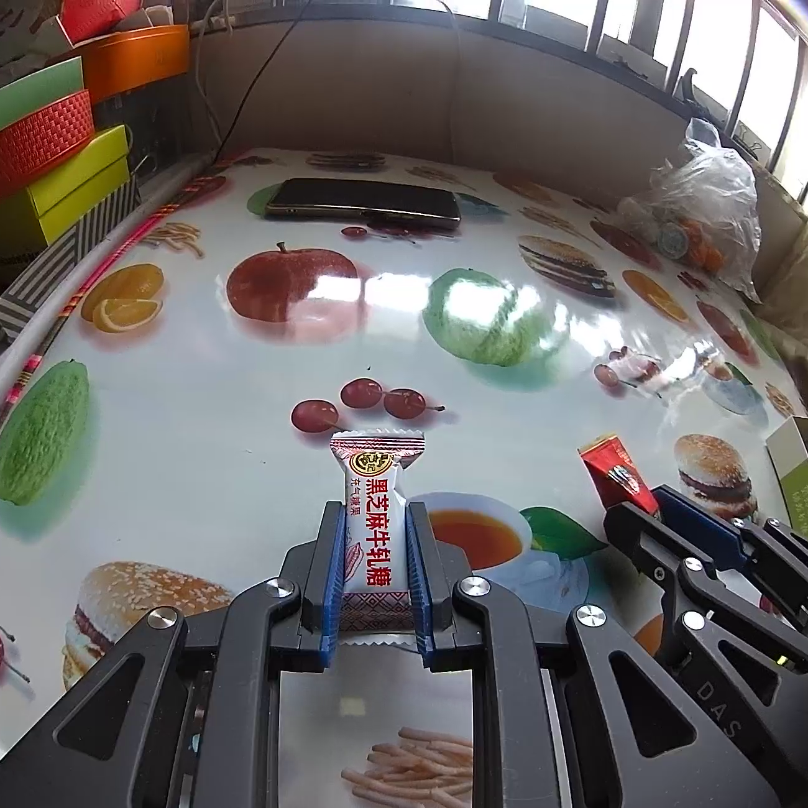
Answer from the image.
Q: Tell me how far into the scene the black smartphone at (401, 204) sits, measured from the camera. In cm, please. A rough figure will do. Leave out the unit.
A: 29
